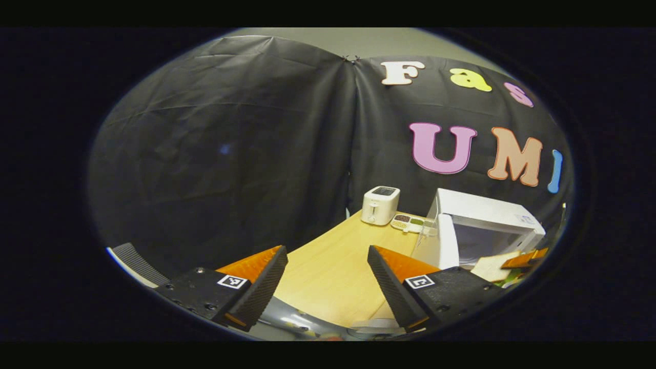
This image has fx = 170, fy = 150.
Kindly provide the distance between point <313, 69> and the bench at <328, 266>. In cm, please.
The distance is about 88 centimeters.
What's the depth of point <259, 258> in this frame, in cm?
11 centimeters.
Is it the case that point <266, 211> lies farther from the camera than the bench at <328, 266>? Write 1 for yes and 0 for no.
1
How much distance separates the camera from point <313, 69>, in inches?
It's 22 inches away.
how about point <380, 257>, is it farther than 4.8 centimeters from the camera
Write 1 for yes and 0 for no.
1
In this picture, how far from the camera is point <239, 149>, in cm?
48 centimeters.
